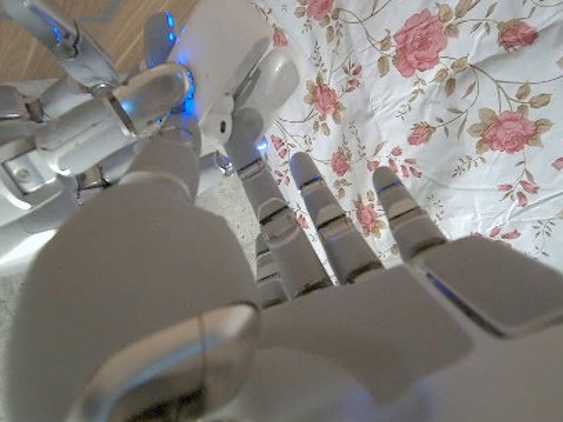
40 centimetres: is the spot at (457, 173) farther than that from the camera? yes
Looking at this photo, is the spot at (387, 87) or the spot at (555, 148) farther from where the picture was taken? the spot at (387, 87)
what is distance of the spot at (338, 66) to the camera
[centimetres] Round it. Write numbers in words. fifty-eight centimetres
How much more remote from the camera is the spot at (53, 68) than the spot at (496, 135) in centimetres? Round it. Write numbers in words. eleven centimetres
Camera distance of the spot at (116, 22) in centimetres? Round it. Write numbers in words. fifty-one centimetres
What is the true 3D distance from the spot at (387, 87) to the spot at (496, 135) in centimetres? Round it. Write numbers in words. eighteen centimetres
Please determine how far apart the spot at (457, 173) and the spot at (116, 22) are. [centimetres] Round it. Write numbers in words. sixty-one centimetres
